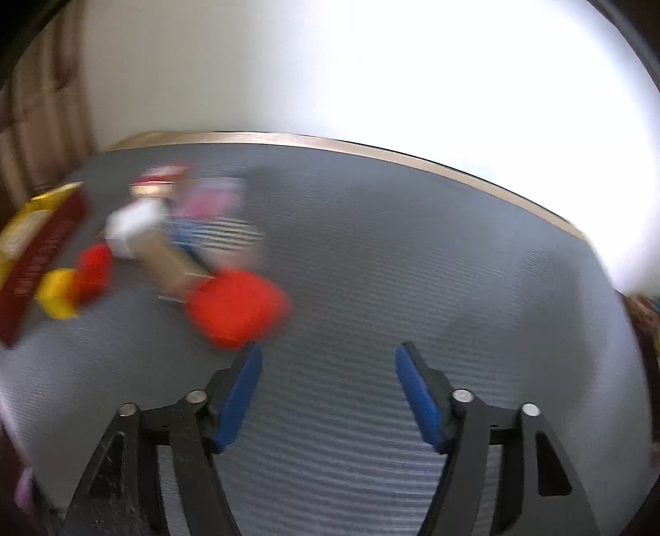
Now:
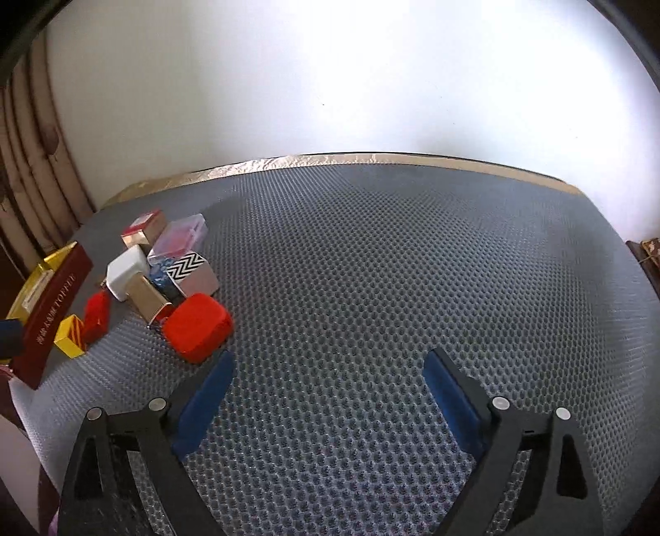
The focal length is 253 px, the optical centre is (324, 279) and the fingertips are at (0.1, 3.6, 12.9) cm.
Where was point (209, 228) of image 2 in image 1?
[238, 196]
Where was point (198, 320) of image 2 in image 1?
[240, 300]
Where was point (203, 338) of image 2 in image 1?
[244, 322]
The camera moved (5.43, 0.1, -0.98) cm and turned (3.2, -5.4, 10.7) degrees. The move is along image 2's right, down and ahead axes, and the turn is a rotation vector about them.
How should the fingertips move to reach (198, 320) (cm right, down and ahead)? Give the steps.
Match in image 1: (240, 300)
Lens distortion: too large to triangulate
Depth by eye ≈ 15.8 cm
Right of the camera ≈ -8.7 cm
Down from the camera ≈ 2.8 cm
From the fingertips = (right, down, depth) - fingertips = (-8.7, 2.8, 15.8) - (0.1, 3.6, 12.9) = (-8.8, -0.8, 2.9) cm
Is that point where the fingertips would close? no
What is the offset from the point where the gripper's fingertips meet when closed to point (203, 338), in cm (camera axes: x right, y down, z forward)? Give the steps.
Match in image 1: (244, 322)
Lens distortion: too large to triangulate
Depth by eye ≈ 14.8 cm
Right of the camera ≈ -7.9 cm
Down from the camera ≈ 3.8 cm
From the fingertips = (right, down, depth) - fingertips = (-7.9, 3.8, 14.8) - (0.1, 3.6, 12.9) = (-8.0, 0.2, 1.9) cm
Is that point where the fingertips would close? no
